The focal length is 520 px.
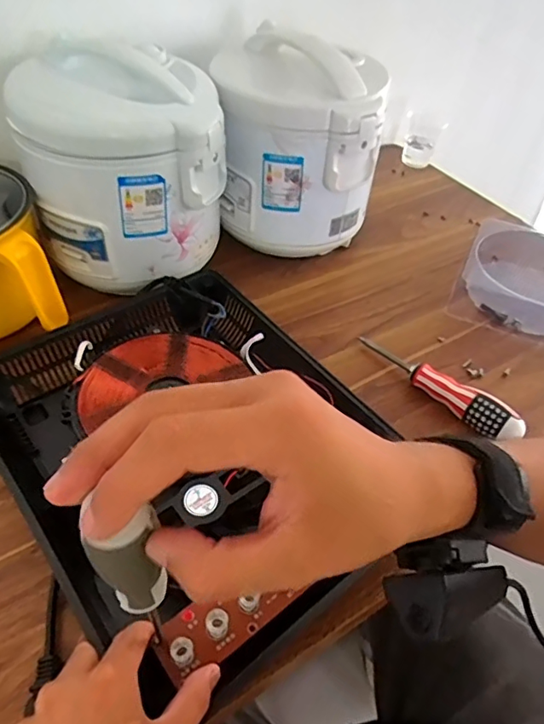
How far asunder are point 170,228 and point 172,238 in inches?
0.48

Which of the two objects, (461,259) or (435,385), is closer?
(435,385)

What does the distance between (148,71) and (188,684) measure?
0.505 m

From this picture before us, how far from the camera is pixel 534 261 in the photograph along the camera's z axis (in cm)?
71.5

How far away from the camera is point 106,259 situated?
550 mm

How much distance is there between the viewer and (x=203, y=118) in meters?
0.503

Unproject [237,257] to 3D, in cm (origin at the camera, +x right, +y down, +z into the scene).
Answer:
(-4.4, -13.4, 66.4)

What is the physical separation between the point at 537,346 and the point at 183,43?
0.603m

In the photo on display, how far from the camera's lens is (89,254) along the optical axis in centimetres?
55.2

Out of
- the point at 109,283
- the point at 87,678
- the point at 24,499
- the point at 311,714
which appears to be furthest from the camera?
the point at 311,714

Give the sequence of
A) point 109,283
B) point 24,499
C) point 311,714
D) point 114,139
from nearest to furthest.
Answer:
point 24,499
point 114,139
point 109,283
point 311,714

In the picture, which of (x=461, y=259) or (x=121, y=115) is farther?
(x=461, y=259)

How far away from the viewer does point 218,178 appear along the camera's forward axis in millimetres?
565

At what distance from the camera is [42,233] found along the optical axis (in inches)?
22.41

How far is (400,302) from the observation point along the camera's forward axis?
24.99 inches

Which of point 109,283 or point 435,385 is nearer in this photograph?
point 435,385

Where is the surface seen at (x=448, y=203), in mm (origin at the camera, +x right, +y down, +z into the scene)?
(284, -254, 834)

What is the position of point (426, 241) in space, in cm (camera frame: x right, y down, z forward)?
(22.1, -17.3, 74.2)

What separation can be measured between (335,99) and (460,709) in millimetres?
625

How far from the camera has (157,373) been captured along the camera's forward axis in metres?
0.466

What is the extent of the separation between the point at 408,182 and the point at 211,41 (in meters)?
0.388

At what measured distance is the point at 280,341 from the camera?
1.652 ft

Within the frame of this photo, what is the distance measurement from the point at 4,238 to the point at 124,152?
135 millimetres
